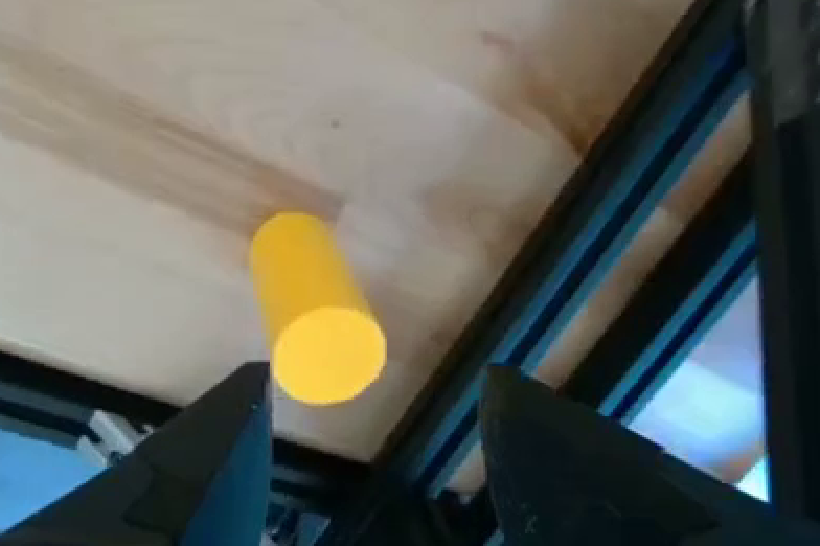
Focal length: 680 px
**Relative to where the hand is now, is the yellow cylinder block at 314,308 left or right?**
Left, judging by the image.

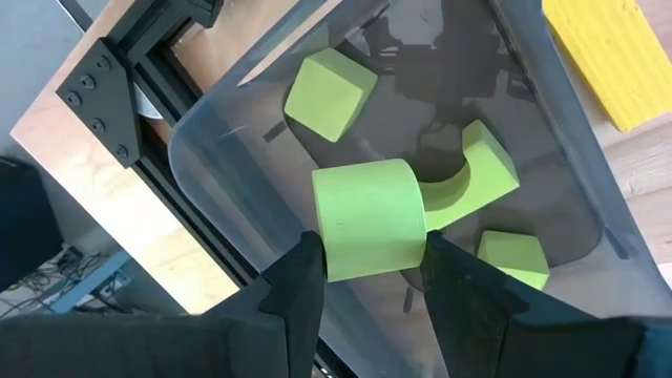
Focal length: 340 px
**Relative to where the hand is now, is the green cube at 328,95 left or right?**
Left, judging by the image.

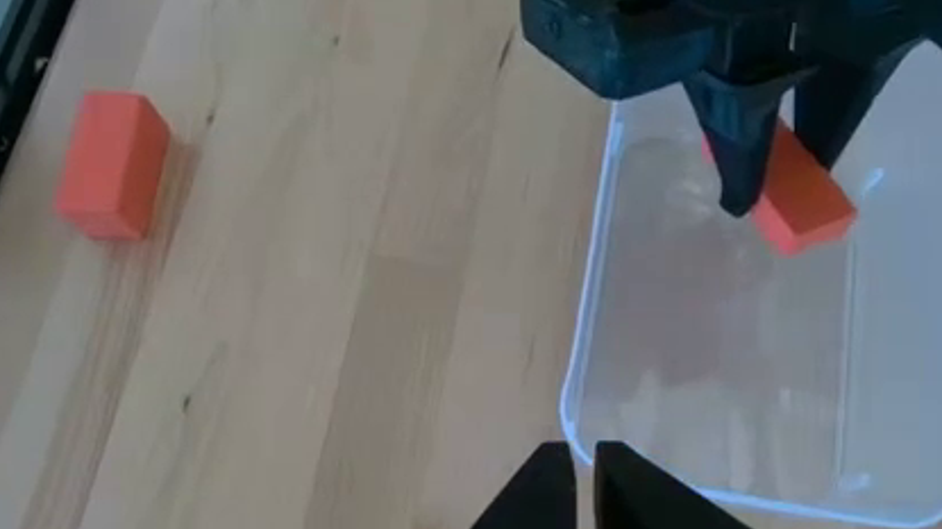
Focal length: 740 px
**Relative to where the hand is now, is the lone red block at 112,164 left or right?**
Left, judging by the image.

